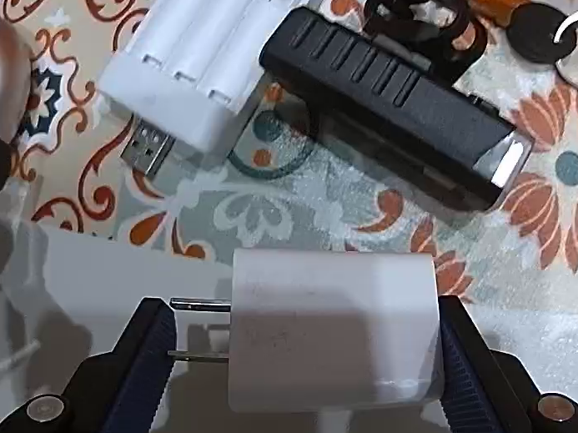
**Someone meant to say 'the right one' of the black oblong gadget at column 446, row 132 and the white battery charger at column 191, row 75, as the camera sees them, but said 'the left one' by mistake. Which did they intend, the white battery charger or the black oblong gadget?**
the black oblong gadget

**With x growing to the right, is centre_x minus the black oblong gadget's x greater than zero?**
no

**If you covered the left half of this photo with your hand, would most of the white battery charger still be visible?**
no

